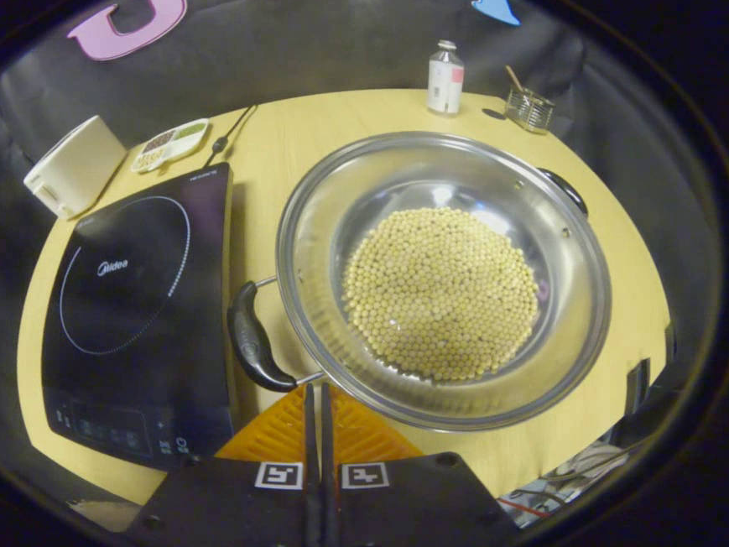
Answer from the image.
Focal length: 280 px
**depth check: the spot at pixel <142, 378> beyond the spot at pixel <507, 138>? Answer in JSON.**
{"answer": false}

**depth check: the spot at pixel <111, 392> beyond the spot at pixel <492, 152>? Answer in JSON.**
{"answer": false}

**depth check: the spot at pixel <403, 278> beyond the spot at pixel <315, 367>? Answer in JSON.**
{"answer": true}

